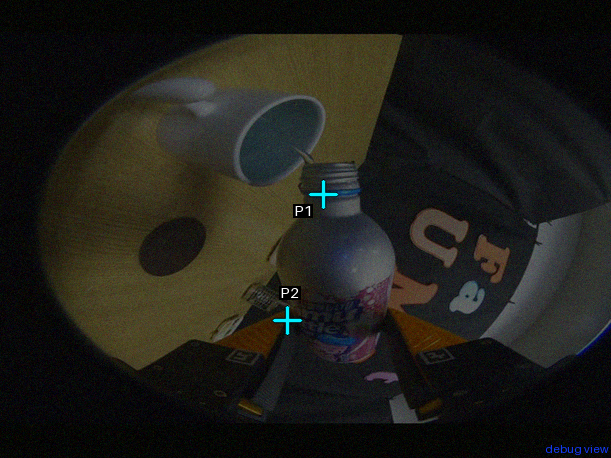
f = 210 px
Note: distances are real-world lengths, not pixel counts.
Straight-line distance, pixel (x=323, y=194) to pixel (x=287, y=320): 95 mm.
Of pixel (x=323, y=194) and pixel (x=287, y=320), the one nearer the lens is pixel (x=323, y=194).
